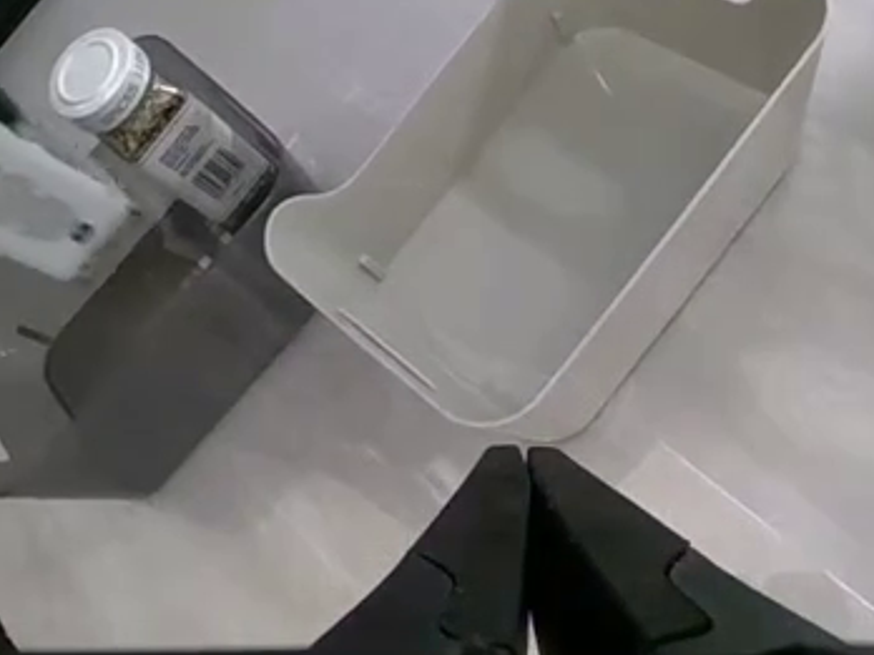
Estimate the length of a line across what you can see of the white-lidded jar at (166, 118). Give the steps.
Actual size ≈ 4.2 cm
Edge pixels: (130, 164), (187, 94)
Size in the image = √((187 - 130)² + (164 - 94)²) = 90 px
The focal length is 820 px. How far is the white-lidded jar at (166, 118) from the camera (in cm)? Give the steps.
Depth = focal length · actual size / size in the image = 820 · 4.2 / 90 = 38.3 cm
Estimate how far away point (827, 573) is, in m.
0.289
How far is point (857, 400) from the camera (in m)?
0.301
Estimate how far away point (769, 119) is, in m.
0.267
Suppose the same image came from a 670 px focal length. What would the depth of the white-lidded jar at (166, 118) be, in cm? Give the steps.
Depth = focal length · actual size / size in the image = 670 · 4.2 / 90 = 31.3 cm
